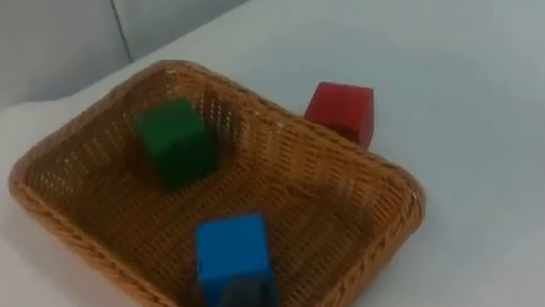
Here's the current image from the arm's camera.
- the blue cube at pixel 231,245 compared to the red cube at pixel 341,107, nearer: blue cube
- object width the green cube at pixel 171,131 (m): 0.050
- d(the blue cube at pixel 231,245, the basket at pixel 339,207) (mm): 109
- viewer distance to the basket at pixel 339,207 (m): 0.609
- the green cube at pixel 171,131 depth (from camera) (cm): 63.3
